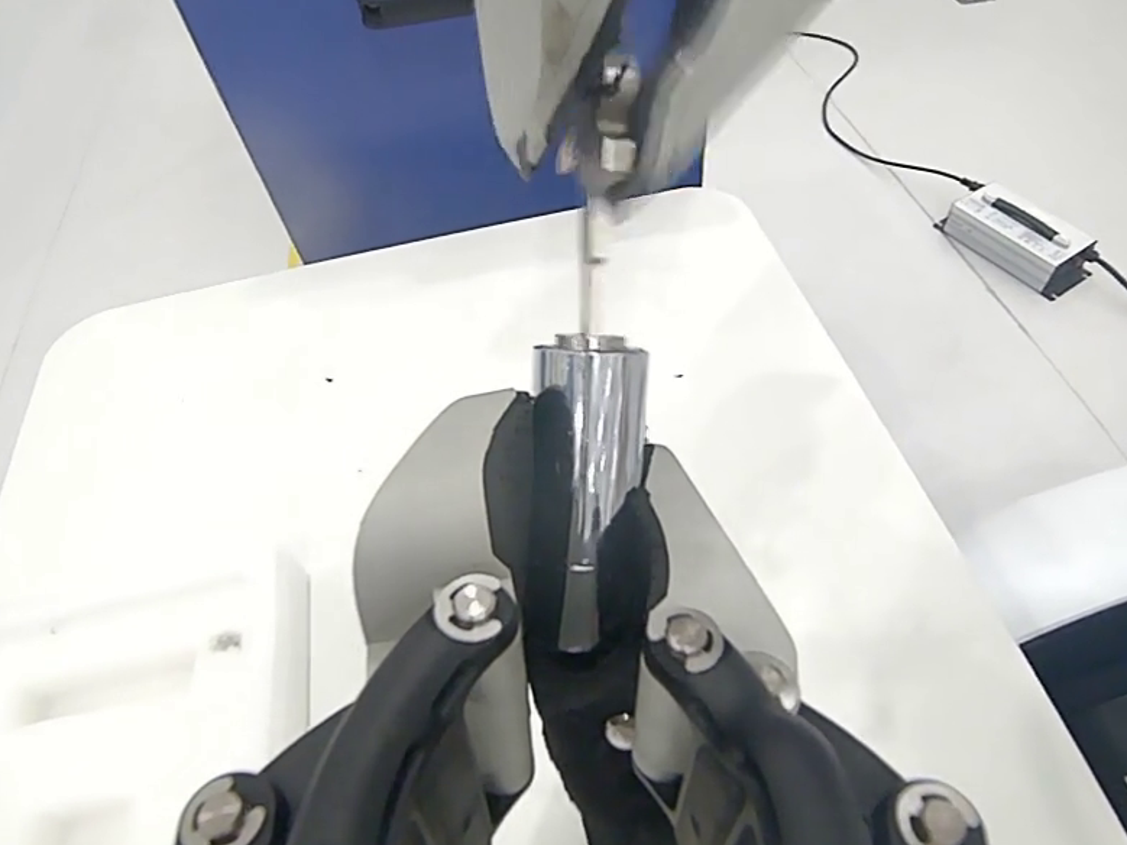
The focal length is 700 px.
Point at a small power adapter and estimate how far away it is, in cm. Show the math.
Location: (1032, 243)
Opposite edges: (955, 201), (1085, 277)
Apparent size = sqrt((1085 - 955)^2 + (277 - 201)^2) = 151 px
Real size: about 28.7 cm
Depth = focal length * real size / apparent size = 700 * 28.7 / 151 = 133.0 cm
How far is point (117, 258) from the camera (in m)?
1.590
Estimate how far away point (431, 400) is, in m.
0.490
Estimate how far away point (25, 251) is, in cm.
164.8
